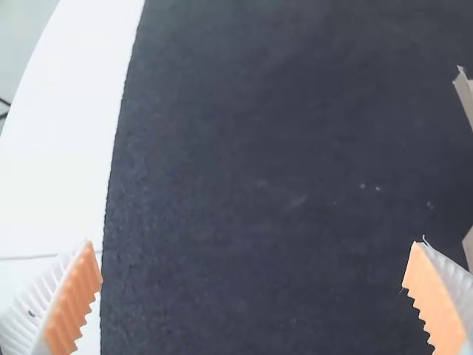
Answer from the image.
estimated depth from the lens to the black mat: 447 millimetres
